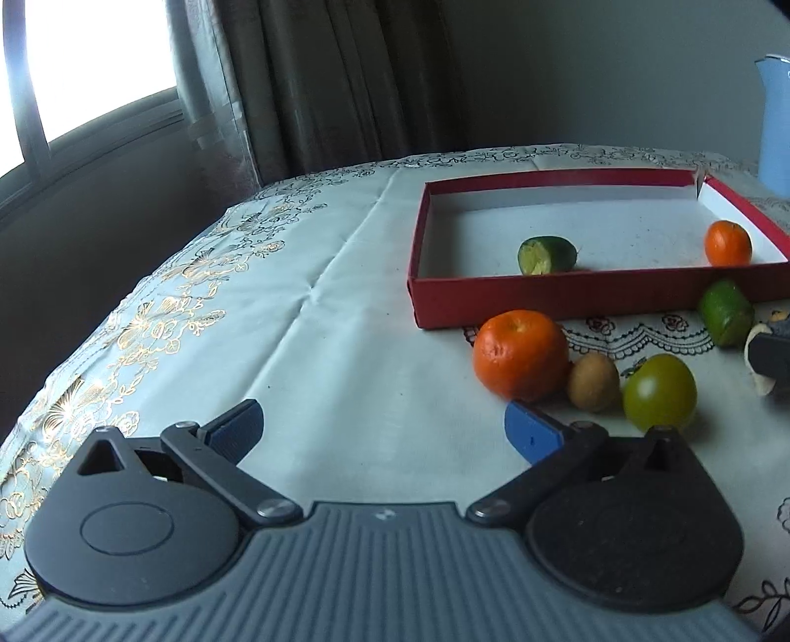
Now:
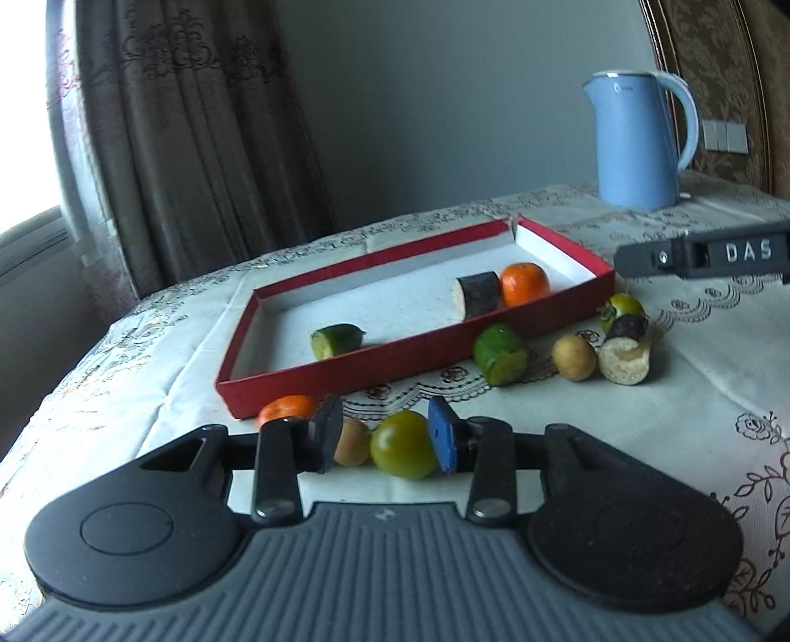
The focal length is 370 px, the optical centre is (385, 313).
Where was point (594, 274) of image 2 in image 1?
[784, 257]
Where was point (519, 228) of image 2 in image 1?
[704, 186]
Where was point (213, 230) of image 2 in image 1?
[348, 126]
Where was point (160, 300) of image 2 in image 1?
[289, 188]
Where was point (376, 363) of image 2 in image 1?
[604, 290]
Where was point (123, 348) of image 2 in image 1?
[244, 232]
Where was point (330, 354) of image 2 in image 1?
[545, 269]
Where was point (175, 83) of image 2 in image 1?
out of view
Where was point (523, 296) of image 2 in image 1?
[731, 257]
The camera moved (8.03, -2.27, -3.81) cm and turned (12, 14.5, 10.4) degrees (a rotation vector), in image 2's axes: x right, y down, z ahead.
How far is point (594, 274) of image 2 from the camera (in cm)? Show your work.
Same point in image 1: (784, 257)
Lens distortion: too large to triangulate
Depth ≈ 27.7 cm
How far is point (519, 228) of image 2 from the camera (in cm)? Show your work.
Same point in image 1: (704, 186)
Lens distortion: too large to triangulate
Depth ≈ 40.2 cm
